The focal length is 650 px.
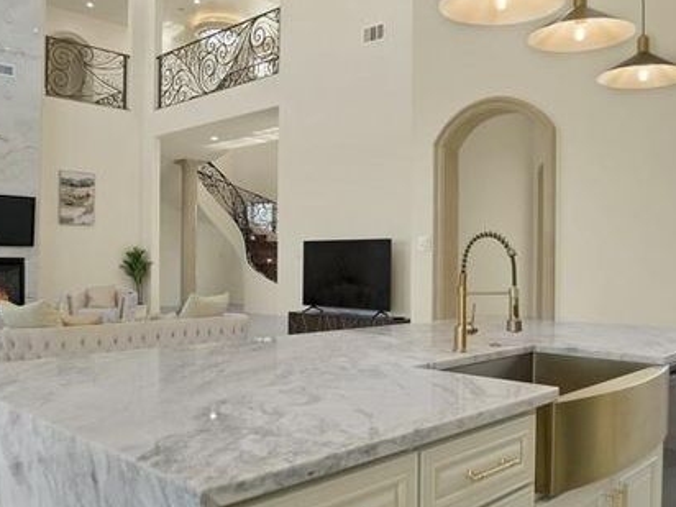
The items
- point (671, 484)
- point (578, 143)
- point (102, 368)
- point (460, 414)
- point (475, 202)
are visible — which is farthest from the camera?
point (475, 202)

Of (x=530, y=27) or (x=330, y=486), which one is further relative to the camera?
(x=530, y=27)

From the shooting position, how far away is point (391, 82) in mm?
7558

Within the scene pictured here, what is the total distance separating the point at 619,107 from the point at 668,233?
101cm

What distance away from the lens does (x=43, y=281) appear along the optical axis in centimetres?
1074

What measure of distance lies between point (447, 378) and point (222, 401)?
2.19ft

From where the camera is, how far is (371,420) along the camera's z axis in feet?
4.45

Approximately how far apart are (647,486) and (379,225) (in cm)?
555

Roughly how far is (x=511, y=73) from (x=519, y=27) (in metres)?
0.37

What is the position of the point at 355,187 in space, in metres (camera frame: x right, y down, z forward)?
(0.21, -0.79, 7.97)

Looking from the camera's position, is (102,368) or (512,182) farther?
(512,182)

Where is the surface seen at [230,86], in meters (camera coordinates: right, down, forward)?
(-1.63, -2.53, 10.05)

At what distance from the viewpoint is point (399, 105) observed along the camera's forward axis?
7456 mm

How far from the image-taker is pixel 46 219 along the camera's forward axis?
10741mm

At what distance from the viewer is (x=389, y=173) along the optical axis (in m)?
7.60

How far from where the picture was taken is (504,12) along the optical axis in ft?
8.77

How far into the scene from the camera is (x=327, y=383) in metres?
1.78

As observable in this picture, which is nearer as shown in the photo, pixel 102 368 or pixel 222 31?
pixel 102 368

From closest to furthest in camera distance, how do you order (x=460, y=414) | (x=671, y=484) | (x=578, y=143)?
(x=460, y=414) < (x=671, y=484) < (x=578, y=143)

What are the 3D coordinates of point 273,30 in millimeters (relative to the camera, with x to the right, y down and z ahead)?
(-939, -3232, 9653)

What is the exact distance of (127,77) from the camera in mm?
11845

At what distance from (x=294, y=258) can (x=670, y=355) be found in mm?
6671

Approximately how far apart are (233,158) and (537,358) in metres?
12.9
